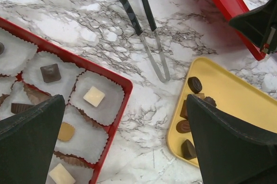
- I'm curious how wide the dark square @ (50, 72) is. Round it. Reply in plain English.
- About 3 cm, judging by the image.
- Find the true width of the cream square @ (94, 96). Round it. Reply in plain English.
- 3 cm or so.
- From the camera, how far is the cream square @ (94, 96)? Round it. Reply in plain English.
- Around 34 cm.
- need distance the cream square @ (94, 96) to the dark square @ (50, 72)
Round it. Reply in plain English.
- About 8 cm, straight-line.
